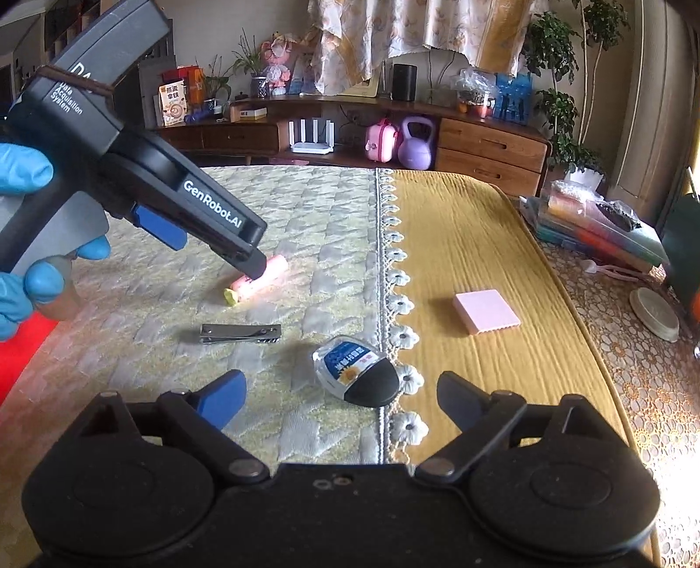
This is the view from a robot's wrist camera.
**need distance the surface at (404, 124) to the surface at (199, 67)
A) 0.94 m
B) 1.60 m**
B

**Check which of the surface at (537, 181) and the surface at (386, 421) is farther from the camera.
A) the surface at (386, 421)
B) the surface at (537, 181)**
B

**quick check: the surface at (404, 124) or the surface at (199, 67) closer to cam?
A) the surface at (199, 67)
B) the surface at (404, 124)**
B

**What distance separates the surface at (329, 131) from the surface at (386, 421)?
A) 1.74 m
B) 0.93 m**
A

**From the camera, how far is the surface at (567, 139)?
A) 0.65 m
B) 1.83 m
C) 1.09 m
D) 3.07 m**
C

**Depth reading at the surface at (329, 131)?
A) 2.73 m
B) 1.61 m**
B

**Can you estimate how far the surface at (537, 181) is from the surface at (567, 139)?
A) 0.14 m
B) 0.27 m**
B

